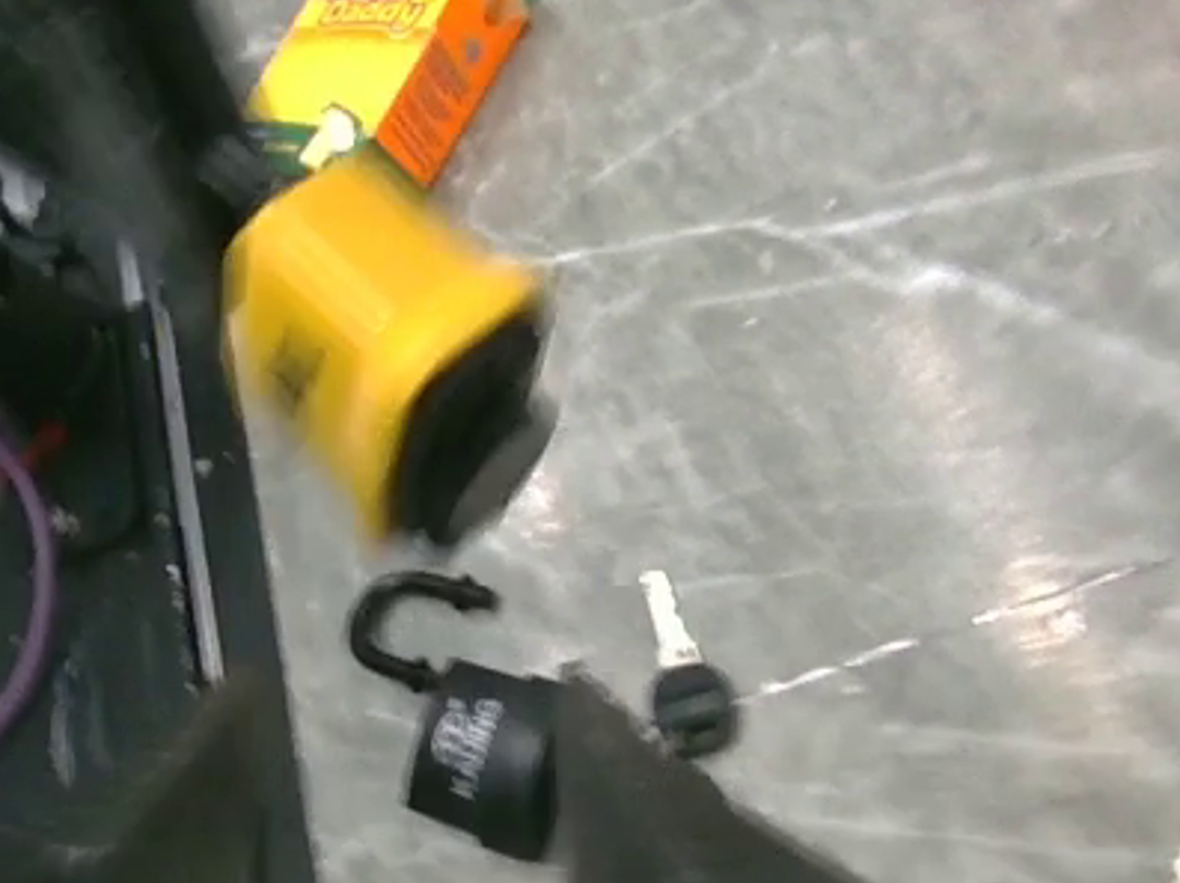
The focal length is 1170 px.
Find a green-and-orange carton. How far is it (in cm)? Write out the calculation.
Pixel: (408, 25)
Edges: (307, 3), (478, 105)
Span in the image = √((478 - 307)² + (105 - 3)²) = 199 px
Physical span ≈ 8.2 cm
Distance = focal length · physical span / span in the image = 1170 · 8.2 / 199 = 48.2 cm
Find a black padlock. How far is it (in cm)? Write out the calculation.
Pixel: (480, 783)
Edges: (419, 733), (554, 684)
Span in the image = √((554 - 419)² + (733 - 684)²) = 144 px
Physical span ≈ 4.7 cm
Distance = focal length · physical span / span in the image = 1170 · 4.7 / 144 = 38.2 cm
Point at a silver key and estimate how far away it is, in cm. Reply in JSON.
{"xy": [673, 637], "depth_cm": 38.2}
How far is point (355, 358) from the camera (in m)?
0.143
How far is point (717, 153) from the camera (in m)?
0.431
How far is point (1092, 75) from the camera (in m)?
0.378
